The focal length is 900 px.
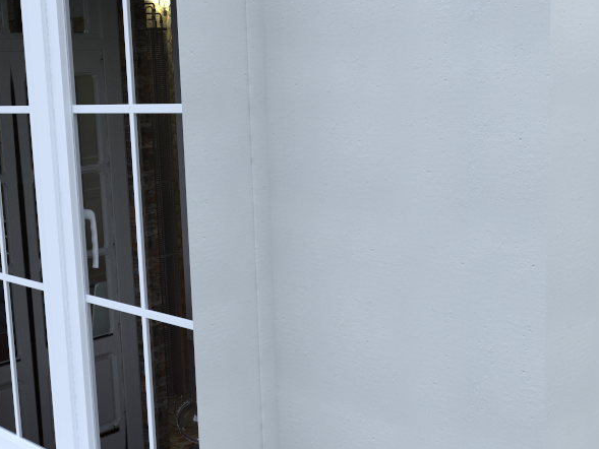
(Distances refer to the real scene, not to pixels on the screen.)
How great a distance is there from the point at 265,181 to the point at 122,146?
8.42 ft

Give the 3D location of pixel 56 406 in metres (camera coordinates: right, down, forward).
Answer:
(-0.75, 0.57, 2.74)

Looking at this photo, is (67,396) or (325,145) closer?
(325,145)

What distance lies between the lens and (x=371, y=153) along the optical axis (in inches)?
76.2

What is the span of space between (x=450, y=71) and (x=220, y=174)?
56 centimetres

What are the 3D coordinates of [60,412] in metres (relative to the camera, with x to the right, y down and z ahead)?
(-0.73, 0.58, 2.69)

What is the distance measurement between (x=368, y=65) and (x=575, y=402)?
2.63 ft

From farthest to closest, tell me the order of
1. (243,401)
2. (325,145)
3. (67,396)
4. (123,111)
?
1. (67,396)
2. (123,111)
3. (243,401)
4. (325,145)

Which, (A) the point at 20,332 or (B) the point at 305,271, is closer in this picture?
(B) the point at 305,271

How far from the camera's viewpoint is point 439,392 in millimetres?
1907

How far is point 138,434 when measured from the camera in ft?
15.7

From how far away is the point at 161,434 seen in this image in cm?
491

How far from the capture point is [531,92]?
168 centimetres

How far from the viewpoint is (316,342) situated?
2.12 meters

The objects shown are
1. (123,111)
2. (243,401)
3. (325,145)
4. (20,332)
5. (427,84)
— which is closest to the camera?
(427,84)

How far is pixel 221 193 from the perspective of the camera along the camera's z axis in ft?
6.67

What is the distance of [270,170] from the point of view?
2.14 meters

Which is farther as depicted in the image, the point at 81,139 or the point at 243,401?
the point at 81,139

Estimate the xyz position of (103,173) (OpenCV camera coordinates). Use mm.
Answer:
(-992, -260, 4489)

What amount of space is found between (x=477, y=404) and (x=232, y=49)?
3.05 ft

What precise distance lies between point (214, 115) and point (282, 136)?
0.19 m

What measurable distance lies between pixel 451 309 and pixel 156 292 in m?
3.13

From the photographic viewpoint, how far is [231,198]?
2.06 meters
